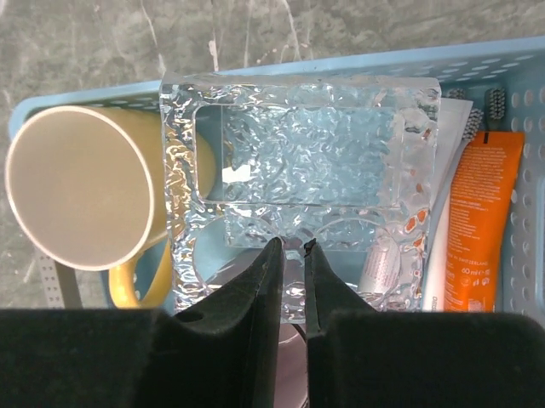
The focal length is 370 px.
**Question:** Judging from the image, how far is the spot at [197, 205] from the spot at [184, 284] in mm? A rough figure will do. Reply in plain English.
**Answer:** The distance is about 35 mm.

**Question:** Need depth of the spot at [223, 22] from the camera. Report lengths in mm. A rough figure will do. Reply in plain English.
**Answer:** Somewhere near 258 mm.

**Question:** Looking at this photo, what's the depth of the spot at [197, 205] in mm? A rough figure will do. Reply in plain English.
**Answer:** Maybe 149 mm.

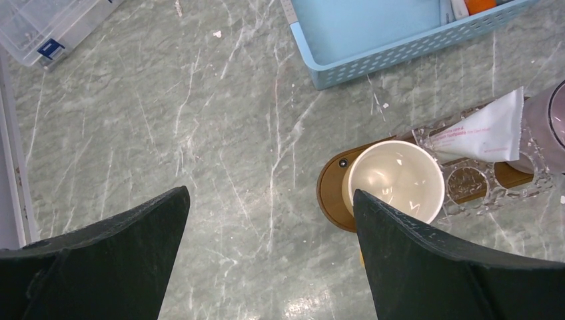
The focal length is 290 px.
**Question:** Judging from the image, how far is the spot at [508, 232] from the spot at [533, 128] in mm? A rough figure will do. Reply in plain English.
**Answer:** The distance is about 150 mm.

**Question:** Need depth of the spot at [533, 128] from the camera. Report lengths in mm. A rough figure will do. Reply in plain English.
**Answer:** Somewhere near 270 mm.

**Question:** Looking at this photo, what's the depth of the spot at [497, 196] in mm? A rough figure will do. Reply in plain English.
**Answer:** Maybe 258 mm.

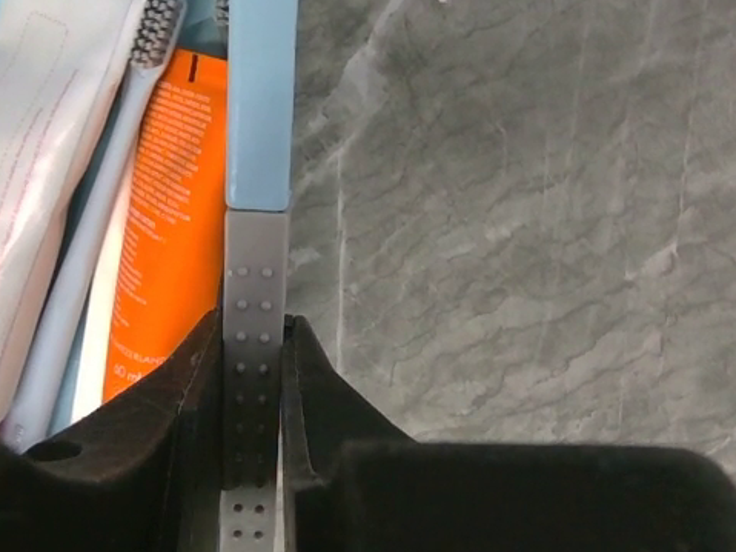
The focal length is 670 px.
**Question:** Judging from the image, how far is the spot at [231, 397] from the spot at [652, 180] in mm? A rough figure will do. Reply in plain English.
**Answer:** The distance is about 143 mm.

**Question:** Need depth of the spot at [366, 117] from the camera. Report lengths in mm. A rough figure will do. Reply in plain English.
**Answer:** Somewhere near 193 mm.

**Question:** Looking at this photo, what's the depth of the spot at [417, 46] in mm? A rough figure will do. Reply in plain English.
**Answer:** Maybe 187 mm.

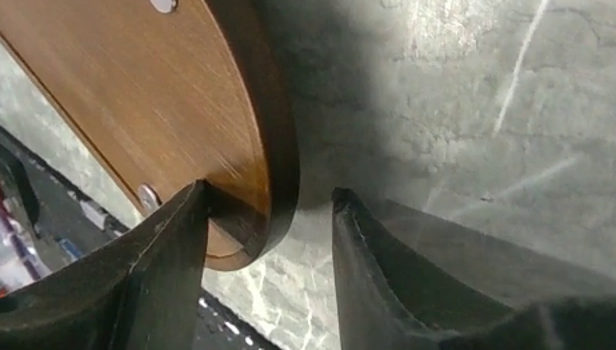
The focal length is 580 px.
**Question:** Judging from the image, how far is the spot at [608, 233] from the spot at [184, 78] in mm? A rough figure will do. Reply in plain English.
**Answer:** The distance is about 91 mm.

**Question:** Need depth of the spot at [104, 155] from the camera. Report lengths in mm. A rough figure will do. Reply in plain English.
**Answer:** Somewhere near 197 mm.

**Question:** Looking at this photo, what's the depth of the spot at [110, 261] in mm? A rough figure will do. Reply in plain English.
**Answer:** Maybe 93 mm.

